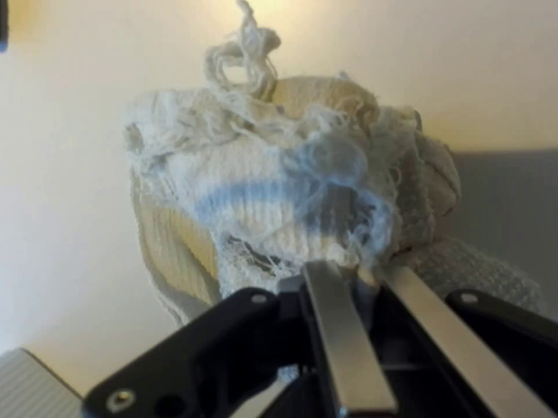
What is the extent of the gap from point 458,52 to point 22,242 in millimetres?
319

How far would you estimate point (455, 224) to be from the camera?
24.3cm

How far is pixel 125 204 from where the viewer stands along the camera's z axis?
287 millimetres

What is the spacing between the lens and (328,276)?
0.12 m

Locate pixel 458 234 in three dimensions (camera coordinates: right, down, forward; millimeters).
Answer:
(101, 14, 245)

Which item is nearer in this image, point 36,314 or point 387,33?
point 387,33

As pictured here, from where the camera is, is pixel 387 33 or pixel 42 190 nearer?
pixel 387 33

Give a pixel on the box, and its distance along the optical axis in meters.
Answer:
[8,388], 0.314 meters

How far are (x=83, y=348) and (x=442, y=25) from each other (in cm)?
33.6

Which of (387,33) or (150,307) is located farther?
(150,307)

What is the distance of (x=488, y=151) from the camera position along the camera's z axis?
0.746 ft

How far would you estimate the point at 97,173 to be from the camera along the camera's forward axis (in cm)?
28.5

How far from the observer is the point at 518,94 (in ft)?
0.71

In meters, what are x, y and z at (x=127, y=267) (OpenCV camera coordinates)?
(-0.110, 0.042, 0.303)

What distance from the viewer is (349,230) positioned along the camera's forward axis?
0.420ft

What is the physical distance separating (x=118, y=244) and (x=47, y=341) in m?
0.12

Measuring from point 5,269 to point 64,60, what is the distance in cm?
17.5

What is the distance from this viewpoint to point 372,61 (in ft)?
0.74
